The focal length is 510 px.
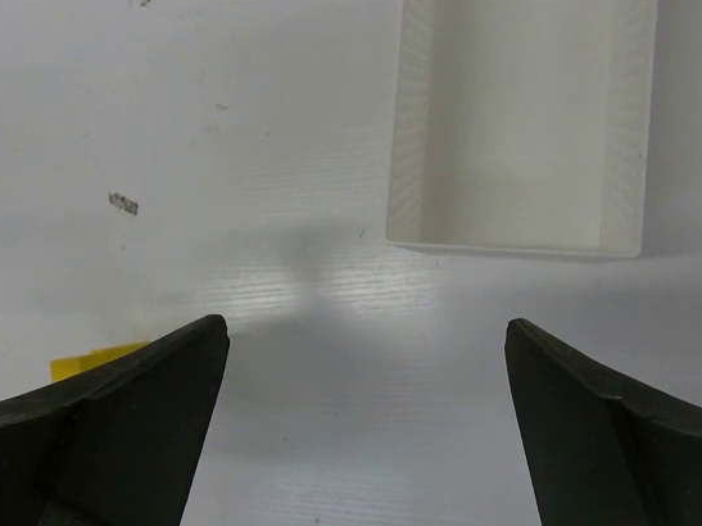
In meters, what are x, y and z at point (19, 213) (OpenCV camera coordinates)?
(-0.289, -0.043, 0.456)

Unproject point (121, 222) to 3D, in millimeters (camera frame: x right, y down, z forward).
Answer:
(-187, -33, 423)

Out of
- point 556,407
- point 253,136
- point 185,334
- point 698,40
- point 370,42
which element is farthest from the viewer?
point 253,136

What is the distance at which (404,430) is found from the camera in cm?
34.7

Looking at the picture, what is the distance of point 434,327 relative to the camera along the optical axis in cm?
34.2

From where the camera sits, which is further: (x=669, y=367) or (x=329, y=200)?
(x=329, y=200)

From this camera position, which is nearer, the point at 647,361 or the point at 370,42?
the point at 647,361

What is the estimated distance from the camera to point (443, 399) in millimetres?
339

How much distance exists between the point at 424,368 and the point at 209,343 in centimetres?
22.9

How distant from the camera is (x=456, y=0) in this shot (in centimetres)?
34.2

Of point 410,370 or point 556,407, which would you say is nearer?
point 556,407

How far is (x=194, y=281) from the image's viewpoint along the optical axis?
401mm

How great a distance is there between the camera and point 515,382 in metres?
0.136

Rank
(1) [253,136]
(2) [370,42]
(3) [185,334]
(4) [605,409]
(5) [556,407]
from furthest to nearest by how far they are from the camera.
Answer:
(1) [253,136] → (2) [370,42] → (3) [185,334] → (5) [556,407] → (4) [605,409]

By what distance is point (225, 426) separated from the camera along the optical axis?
0.389m

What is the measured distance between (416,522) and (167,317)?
242 mm

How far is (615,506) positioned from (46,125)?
506mm

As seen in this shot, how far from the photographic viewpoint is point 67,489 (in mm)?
78

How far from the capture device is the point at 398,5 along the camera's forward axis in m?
0.355

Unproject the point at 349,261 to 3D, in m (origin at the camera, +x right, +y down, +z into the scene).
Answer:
(-0.001, -0.001, 0.362)

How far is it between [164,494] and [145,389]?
27 millimetres

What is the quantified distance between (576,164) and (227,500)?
13.77 inches

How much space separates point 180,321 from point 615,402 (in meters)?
0.369
